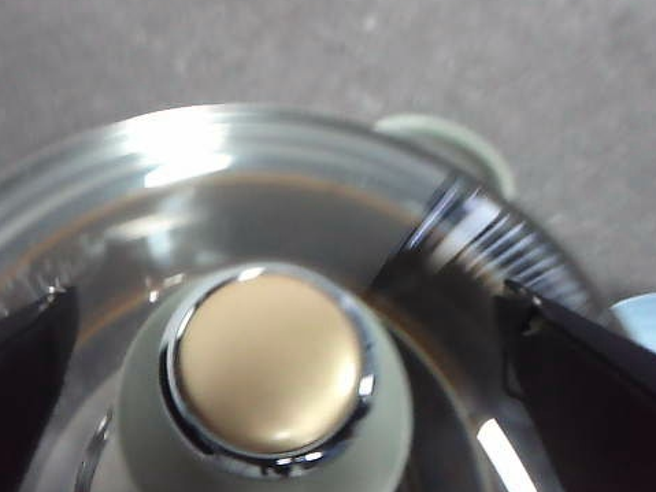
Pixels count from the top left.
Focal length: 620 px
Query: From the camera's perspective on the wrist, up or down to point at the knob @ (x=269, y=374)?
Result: Camera frame says down.
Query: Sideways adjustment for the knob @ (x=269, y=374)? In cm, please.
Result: Maybe 0.4 cm left.
